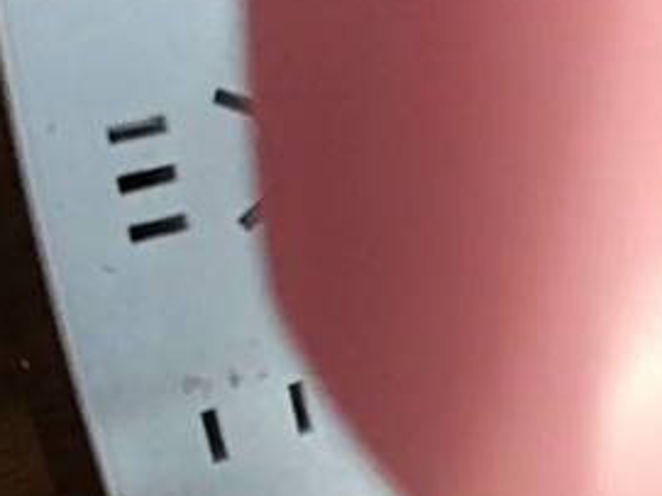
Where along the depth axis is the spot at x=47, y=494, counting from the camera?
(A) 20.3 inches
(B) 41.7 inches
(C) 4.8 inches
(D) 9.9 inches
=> (C)
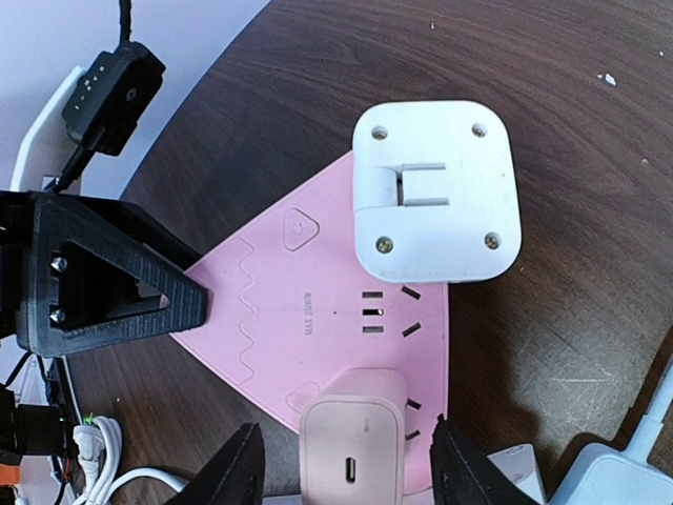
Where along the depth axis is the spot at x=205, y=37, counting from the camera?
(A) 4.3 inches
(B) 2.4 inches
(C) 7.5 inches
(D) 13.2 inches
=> (D)
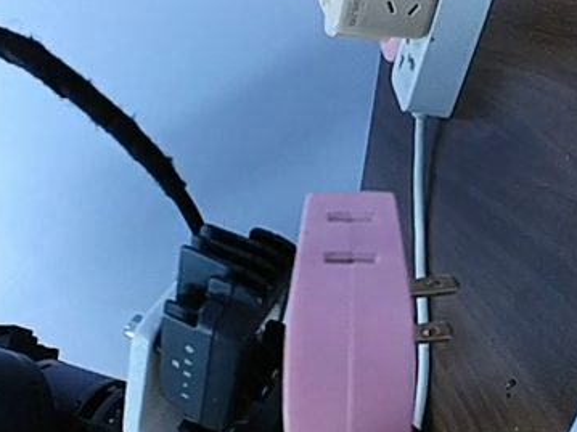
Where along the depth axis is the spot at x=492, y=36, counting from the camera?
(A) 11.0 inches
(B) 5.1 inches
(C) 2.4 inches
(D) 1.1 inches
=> (A)
